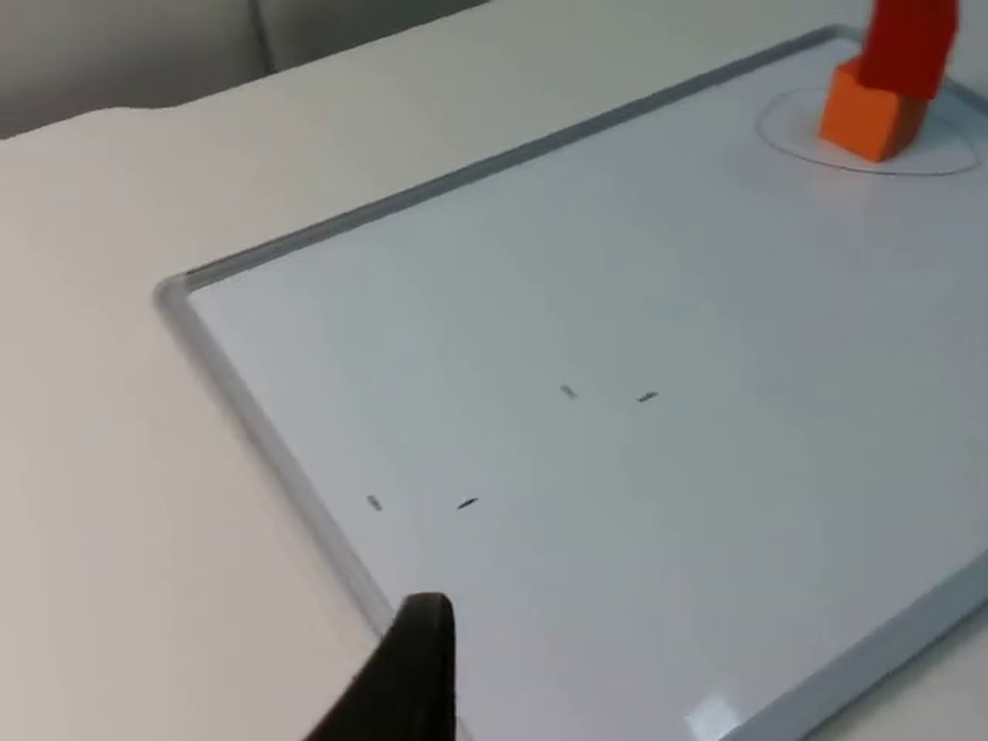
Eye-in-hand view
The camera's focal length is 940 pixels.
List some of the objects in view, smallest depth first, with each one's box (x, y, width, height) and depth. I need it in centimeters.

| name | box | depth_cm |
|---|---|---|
| whiteboard | [161, 29, 827, 712] | 50.9 |
| orange cube | [820, 57, 108, 105] | 63.4 |

